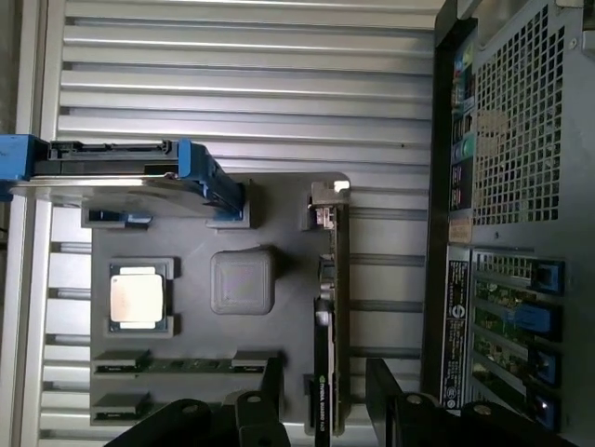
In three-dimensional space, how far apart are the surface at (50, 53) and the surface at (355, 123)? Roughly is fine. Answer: 279 millimeters
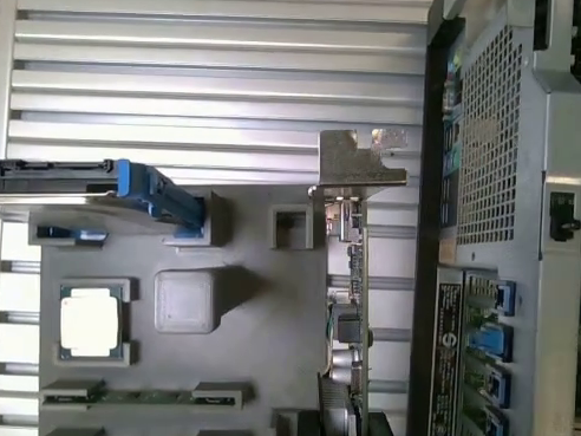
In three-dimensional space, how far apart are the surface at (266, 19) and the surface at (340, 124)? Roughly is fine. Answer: 102 millimeters
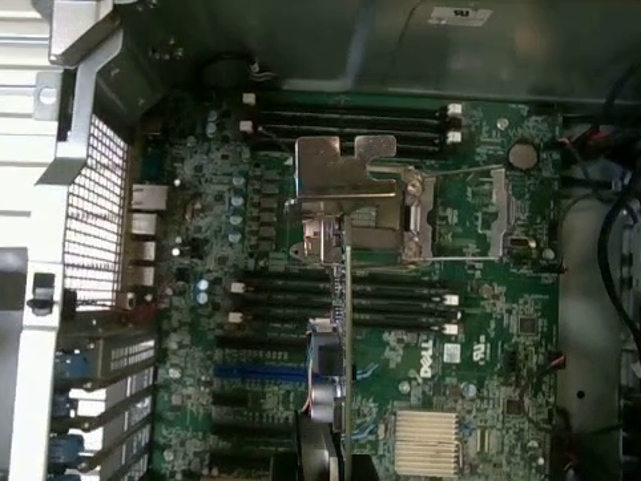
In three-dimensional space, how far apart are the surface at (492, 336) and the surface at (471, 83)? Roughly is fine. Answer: 179 millimeters
